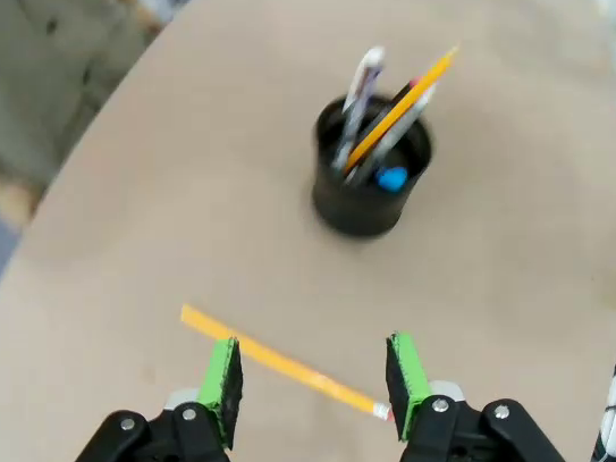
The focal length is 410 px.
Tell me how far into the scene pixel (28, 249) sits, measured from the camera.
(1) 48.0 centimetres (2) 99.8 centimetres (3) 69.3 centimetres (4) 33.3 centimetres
(4)
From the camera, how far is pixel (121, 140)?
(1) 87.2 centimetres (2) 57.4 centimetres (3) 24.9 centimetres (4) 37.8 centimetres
(4)
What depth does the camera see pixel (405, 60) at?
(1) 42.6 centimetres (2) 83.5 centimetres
(1)
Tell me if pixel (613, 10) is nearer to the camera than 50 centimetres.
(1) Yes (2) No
(2)
